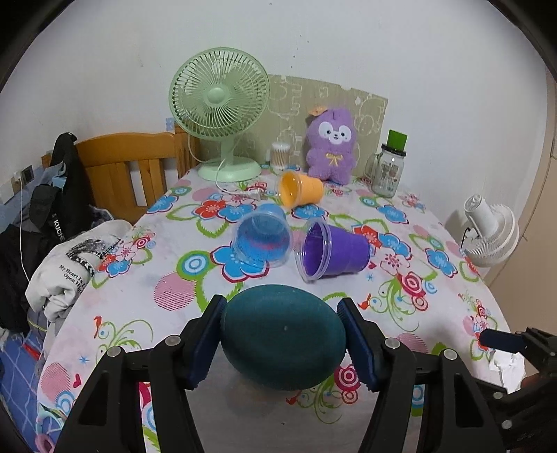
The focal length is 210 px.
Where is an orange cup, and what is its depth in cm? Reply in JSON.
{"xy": [298, 189], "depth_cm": 37.3}
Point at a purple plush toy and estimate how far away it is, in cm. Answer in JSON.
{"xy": [331, 134], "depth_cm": 50.5}
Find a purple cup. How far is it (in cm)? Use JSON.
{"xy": [326, 250], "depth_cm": 23.1}
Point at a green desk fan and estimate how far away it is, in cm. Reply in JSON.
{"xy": [219, 92], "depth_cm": 33.1}
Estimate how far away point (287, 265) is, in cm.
29.4
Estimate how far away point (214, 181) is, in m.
0.498
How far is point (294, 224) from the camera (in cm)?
37.8
